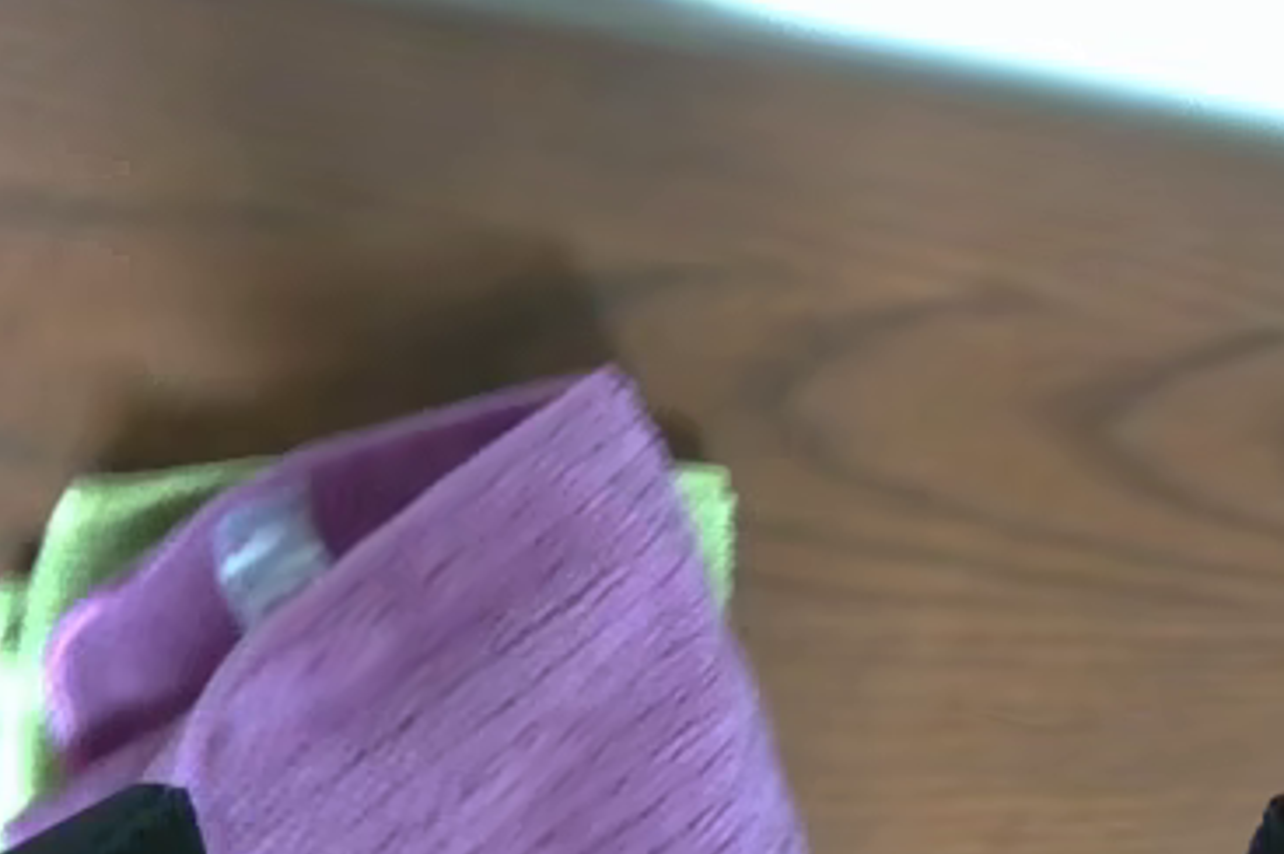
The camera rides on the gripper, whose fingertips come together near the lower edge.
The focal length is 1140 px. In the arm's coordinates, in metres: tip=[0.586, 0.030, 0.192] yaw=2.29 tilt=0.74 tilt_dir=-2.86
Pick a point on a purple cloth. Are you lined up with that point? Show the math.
Purple cloth: at (467, 754)
Going straight down, the gripper lands at: (455, 754)
Gap right in the image ≈ 0.001 m
Gap up in the image ≈ 0.000 m
Image right, in the arm's axes = (cos(yaw), sin(yaw)) = (cos(2.29), sin(2.29)) = (-0.659, 0.752)
Image up, in the arm's axes = (-sin(yaw), cos(yaw)) = (-0.752, -0.659)
Move = gap right × image right + gap up × image up = 0.001 × (-0.659, 0.752) + 0.000 × (-0.752, -0.659) = (-0.001, 0.001) m
Goal = tip + move = (0.586, 0.030) + (-0.001, 0.001) = (0.585, 0.031) m
Length of the move = √((-0.001)² + 0.001²) = 0.001 m
Lined up (within 0.02 m)? 0.001 < 0.02, so yes
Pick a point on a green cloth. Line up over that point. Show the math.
Green cloth: at (117, 512)
Going straight down, the gripper lands at: (455, 754)
Gap right in the image ≈ -0.065 m
Gap up in the image ≈ 0.045 m
Image right, in the arm's axes = (cos(yaw), sin(yaw)) = (cos(2.29), sin(2.29)) = (-0.659, 0.752)
Image up, in the arm's axes = (-sin(yaw), cos(yaw)) = (-0.752, -0.659)
Move = gap right × image right + gap up × image up = -0.065 × (-0.659, 0.752) + 0.045 × (-0.752, -0.659) = (0.009, -0.079) m
Goal = tip + move = (0.586, 0.030) + (0.009, -0.079) = (0.595, -0.049) m
Length of the move = √(0.009² + (-0.079)²) = 0.080 m
Lined up already (within 0.02 m)? 0.080 ≥ 0.02, so no
